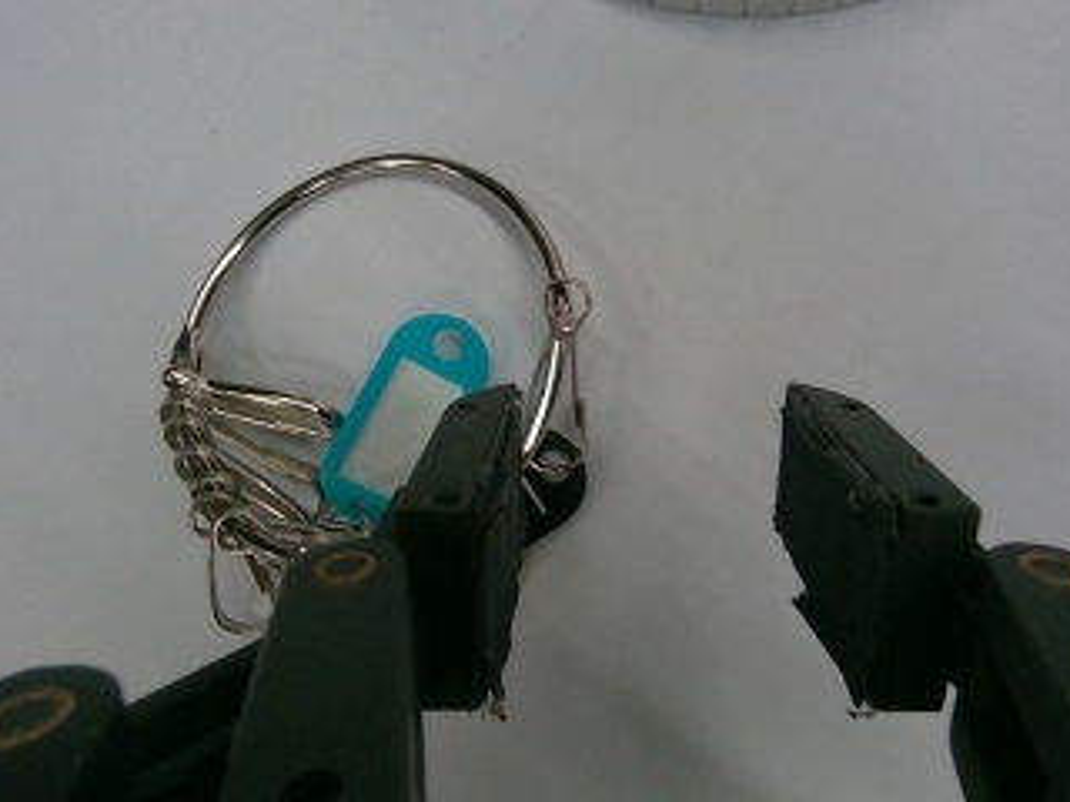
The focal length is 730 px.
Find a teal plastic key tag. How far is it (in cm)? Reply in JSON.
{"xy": [433, 369], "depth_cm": 15.2}
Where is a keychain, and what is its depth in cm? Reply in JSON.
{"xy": [225, 419], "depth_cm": 15.5}
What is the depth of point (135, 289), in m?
0.167
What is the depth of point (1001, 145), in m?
0.154
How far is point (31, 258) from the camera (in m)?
0.169
